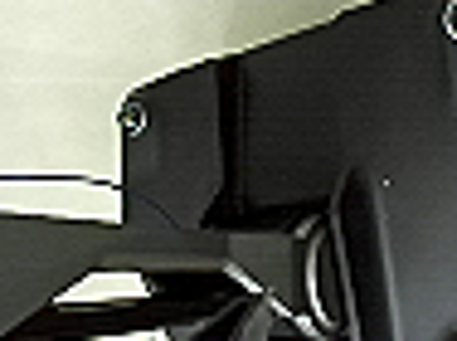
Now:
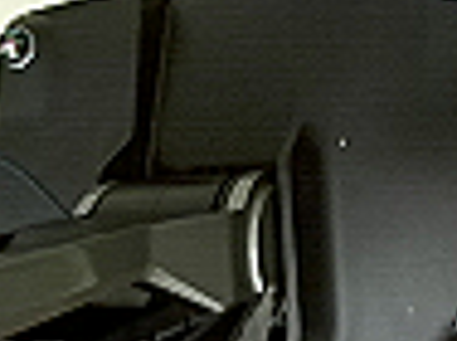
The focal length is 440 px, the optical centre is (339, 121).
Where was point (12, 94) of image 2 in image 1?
[135, 158]
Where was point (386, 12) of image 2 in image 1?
[411, 62]
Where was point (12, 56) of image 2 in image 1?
[130, 125]
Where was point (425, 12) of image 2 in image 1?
[446, 61]
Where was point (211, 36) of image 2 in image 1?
[275, 90]
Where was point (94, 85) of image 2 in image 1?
[191, 144]
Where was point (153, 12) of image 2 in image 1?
[227, 77]
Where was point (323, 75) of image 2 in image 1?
[362, 125]
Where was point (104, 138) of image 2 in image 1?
[203, 187]
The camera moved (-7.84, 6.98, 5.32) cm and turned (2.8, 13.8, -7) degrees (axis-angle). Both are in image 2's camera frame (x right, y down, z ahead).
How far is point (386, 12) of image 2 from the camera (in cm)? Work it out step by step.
Same point in image 1: (411, 62)
Lens distortion: small
Corrected for the turn = (411, 62) rotated by (-2.8, -13.8, 7) degrees = (310, 87)
Parallax in x = 310 − 386 = -76 px
Pixels from centre = 310 − 339 = -29 px
Depth = (focal length × move right − pixels from centre × move ahead) / parallax = (440 × (-7.84) − (-29) × 5.32) / (-76) = (-3449.6 − (-154.28)) / (-76) = -3295.32 / (-76) = 43.4 cm
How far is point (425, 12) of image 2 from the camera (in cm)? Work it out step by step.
Same point in image 1: (446, 61)
Lens distortion: small
Corrected for the turn = (446, 61) rotated by (-2.8, -13.8, 7) degrees = (343, 91)
Parallax in x = 343 − 425 = -82 px
Pixels from centre = 343 − 339 = 4 px
Depth = (focal length × move right − pixels from centre × move ahead) / parallax = (440 × (-7.84) − 4 × 5.32) / (-82) = (-3449.6 − 21.28) / (-82) = -3470.88 / (-82) = 42.3 cm
